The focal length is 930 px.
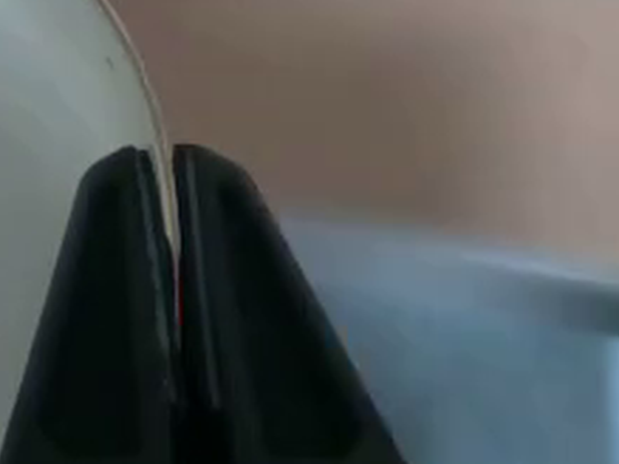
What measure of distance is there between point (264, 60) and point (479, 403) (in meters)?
0.78

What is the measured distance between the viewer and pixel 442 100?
0.596ft

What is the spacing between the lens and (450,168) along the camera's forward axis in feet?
0.59

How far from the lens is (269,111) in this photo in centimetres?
18.3

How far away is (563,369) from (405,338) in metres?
0.14

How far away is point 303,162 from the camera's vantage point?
0.18 metres

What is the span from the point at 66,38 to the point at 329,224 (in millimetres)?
64

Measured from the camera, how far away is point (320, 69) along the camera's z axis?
184mm

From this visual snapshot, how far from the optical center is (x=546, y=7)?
184mm

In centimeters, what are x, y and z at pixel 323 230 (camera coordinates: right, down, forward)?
(0.2, 0.0, 17.9)

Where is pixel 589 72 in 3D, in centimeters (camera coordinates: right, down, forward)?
(4.9, -2.9, 18.1)

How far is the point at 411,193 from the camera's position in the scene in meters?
0.18

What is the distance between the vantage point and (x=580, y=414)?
0.91 metres

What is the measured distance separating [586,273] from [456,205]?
2.4cm

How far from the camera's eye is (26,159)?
14.4cm

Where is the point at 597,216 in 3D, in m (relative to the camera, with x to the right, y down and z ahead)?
(0.048, -0.003, 0.177)

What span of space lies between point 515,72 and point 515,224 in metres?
0.03
